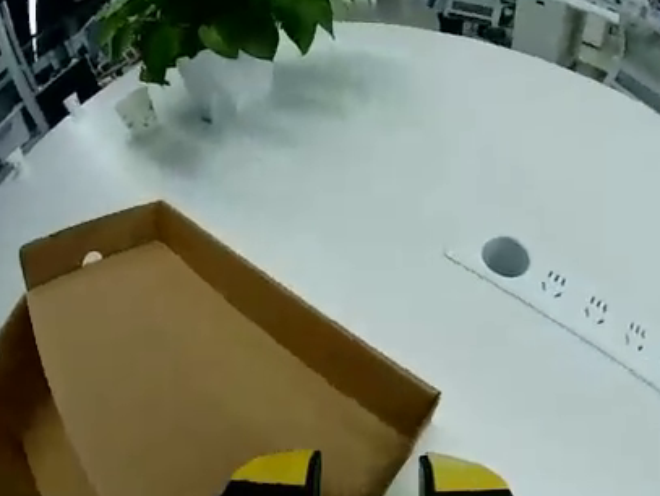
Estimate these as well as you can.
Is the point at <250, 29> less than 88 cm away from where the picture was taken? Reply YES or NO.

YES

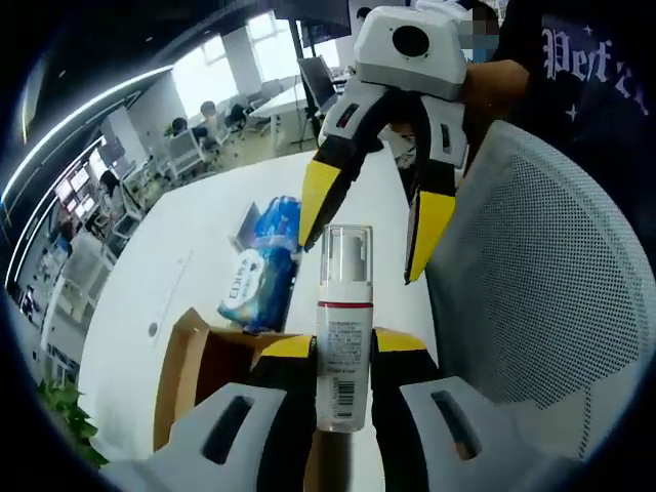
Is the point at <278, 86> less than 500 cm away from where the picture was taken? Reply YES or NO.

YES

